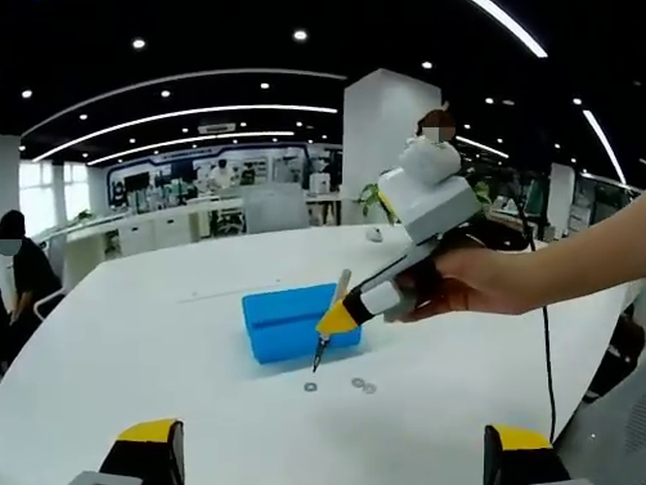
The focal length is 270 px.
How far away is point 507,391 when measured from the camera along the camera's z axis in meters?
0.246

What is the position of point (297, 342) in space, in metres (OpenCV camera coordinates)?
(-0.034, 0.132, 0.340)

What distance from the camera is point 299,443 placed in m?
0.207

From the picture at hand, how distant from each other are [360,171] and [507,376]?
3.341 metres

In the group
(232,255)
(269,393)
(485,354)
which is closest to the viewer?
(269,393)

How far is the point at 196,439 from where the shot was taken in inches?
7.90

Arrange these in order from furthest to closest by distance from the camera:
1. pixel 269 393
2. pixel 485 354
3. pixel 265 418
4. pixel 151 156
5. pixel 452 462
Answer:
pixel 151 156, pixel 485 354, pixel 269 393, pixel 265 418, pixel 452 462

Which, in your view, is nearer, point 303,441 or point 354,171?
point 303,441

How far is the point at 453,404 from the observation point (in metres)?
0.243

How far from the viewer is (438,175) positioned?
0.607 ft

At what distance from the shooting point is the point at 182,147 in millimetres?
4540

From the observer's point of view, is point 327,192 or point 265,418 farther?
point 327,192

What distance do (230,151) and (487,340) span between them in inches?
204.32

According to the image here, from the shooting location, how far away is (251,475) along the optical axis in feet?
0.549

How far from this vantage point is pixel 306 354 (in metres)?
0.349

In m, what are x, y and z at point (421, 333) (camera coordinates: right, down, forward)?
(0.159, 0.143, 0.396)

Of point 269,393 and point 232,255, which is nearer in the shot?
point 269,393

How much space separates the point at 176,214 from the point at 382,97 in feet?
8.444

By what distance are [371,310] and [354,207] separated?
126.50 inches

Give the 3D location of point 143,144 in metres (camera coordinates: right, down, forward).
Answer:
(-3.508, -2.113, 4.282)

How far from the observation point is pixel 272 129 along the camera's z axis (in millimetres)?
4875

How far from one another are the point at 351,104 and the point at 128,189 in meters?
4.315

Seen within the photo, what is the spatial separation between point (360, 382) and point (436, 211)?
0.225 metres
